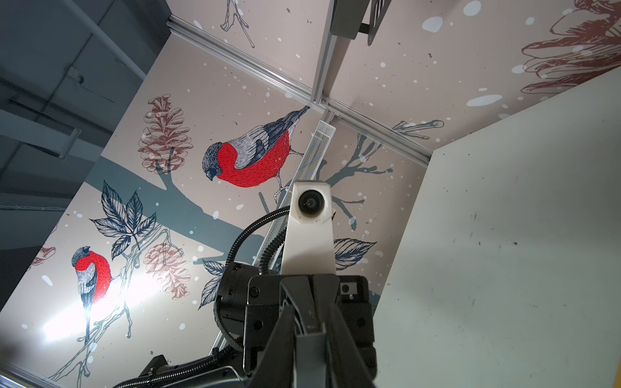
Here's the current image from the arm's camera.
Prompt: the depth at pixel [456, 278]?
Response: It's 0.41 metres away.

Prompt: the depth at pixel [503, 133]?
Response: It's 0.45 metres away.

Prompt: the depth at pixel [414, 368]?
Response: It's 0.41 metres away.

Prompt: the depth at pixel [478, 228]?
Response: It's 0.41 metres away.

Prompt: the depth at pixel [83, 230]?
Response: It's 0.64 metres away.

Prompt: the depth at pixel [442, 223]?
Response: It's 0.51 metres away.

